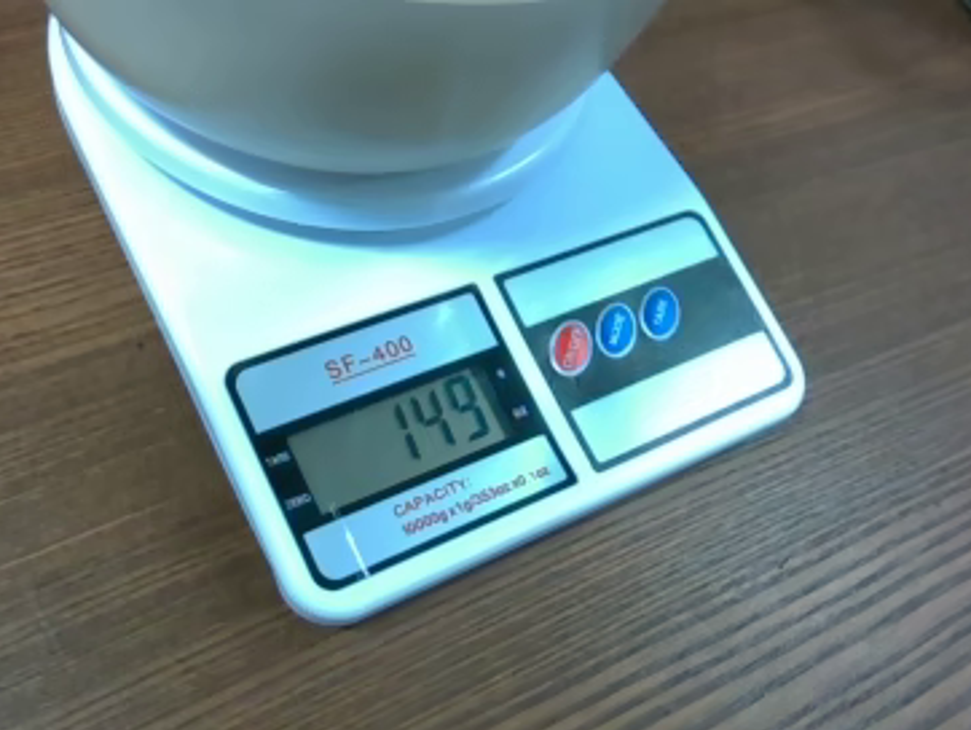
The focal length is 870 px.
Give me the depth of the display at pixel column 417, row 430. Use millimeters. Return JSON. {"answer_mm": 201}
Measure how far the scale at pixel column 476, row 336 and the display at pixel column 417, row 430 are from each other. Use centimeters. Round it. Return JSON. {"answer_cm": 3}
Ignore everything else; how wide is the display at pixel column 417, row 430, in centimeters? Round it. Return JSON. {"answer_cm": 2}
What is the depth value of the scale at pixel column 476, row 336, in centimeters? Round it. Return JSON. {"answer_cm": 21}
